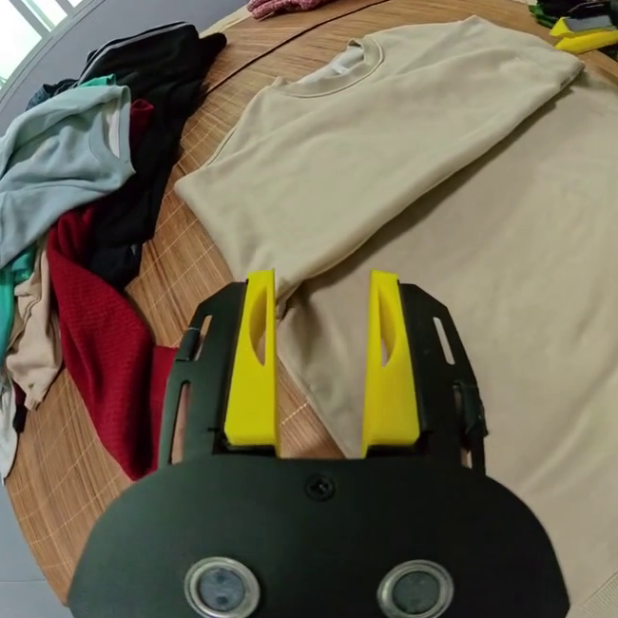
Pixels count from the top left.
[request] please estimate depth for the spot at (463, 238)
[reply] 232 mm
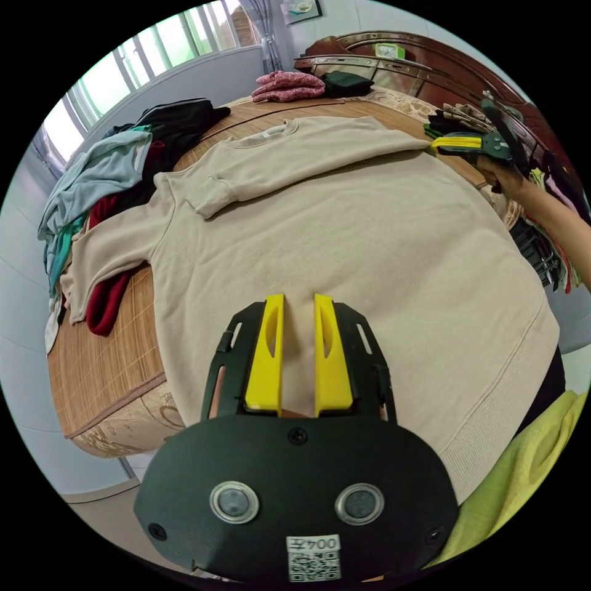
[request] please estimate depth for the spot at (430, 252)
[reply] 214 mm
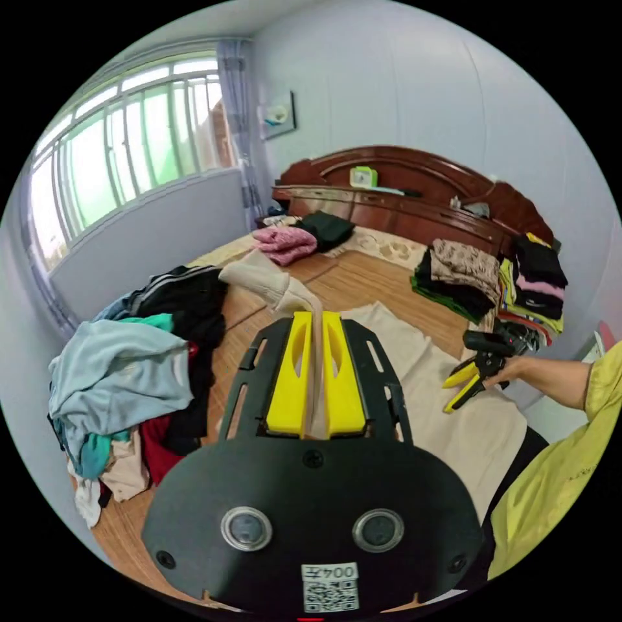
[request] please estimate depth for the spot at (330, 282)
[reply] 1010 mm
